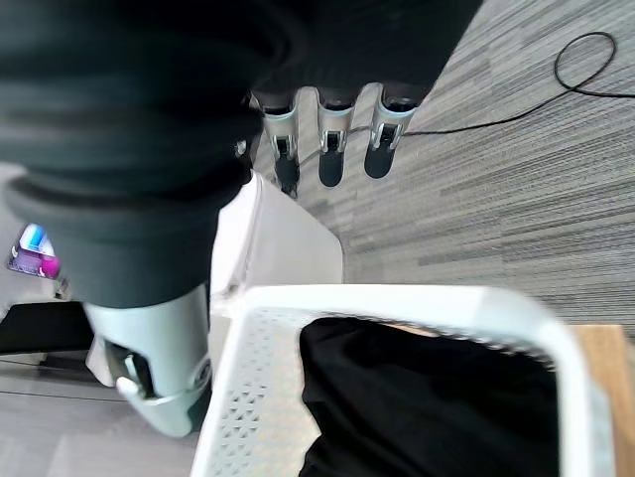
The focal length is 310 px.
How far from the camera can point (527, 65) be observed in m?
0.697

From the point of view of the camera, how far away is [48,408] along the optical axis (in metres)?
1.033

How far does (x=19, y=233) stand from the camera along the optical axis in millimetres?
1323

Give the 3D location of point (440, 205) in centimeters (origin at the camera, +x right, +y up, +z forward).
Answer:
(33.9, 11.7, 76.9)

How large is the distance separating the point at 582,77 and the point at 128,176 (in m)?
0.865

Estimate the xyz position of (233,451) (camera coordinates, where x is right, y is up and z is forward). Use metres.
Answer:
(-0.057, -0.165, 0.260)

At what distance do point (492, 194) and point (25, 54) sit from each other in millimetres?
787

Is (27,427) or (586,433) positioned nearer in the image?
(586,433)

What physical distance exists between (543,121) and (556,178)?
13.5 cm

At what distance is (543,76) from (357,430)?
0.826 m

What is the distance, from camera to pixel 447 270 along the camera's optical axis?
0.706 meters

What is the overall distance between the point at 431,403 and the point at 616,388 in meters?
0.112

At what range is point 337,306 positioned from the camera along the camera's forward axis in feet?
0.695

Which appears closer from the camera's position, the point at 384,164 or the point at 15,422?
the point at 384,164

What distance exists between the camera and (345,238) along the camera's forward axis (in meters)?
1.002

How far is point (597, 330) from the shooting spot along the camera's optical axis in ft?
0.640

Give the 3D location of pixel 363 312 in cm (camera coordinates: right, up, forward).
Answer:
(3.8, -3.7, 19.5)

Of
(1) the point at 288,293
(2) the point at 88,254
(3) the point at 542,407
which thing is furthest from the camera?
(1) the point at 288,293

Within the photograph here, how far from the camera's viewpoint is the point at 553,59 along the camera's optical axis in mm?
655

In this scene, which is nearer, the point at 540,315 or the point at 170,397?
the point at 170,397

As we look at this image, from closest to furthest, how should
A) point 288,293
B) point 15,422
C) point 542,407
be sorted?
point 542,407 < point 288,293 < point 15,422

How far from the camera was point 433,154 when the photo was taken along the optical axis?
2.713 feet

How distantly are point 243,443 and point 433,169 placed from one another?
77.1 cm
